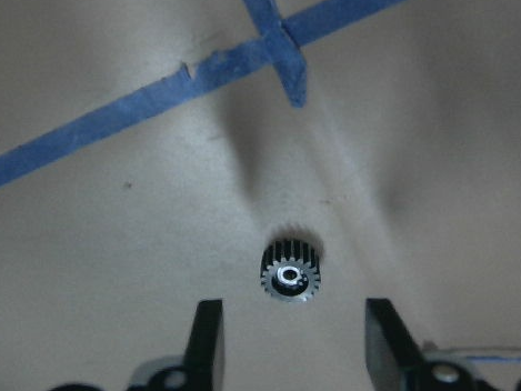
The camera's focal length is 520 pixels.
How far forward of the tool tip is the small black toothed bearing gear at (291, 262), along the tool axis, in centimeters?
Around 2.3 centimeters forward.
